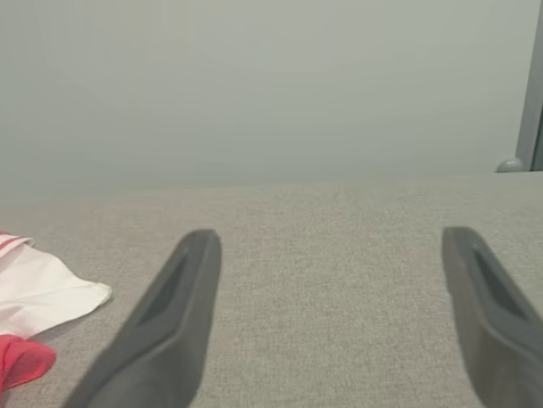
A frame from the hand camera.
**When you look at this photo, can you tell me which of the two, point (24, 125) or point (406, 386), is positioned farther away from the camera that took it?**
Point (24, 125)

**Point (64, 194) vs point (413, 262): is the first one nearer the camera? (yes/no)**
No

**Depth estimate for point (404, 141), please. Answer in centimeters. Roughly is fine. Don't use digits.**
Seventy-seven centimetres

**So how far away from us is point (237, 138) in this picture? Answer in centimeters. Roughly is fine. Don't use digits.**
Seventy-seven centimetres

